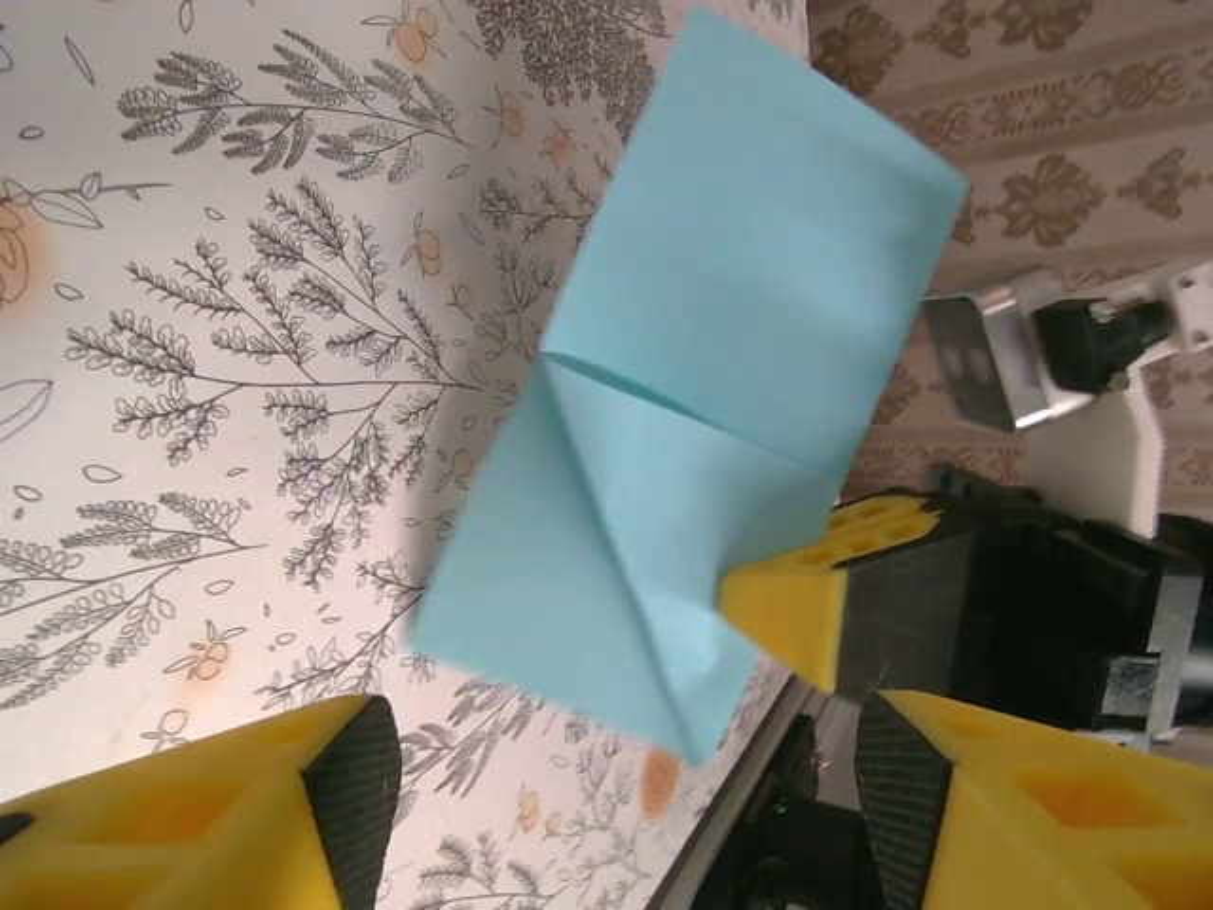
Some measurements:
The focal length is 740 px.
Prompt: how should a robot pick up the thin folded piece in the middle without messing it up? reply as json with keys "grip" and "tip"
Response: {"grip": "light pinch on an edge or corner", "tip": "lift slowly so it doesn't crease or slip"}

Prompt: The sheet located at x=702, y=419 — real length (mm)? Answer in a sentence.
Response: Physically, the sheet located at x=702, y=419 is about 193 mm in length.

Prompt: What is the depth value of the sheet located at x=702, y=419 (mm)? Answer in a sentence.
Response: The photo places the sheet located at x=702, y=419 at a depth of 206 mm.

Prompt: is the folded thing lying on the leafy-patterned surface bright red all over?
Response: no, it's a plain light blue all over.

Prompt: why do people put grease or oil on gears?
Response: to cut friction and wear

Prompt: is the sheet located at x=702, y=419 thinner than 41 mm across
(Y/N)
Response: N

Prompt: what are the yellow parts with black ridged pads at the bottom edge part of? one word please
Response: gripper

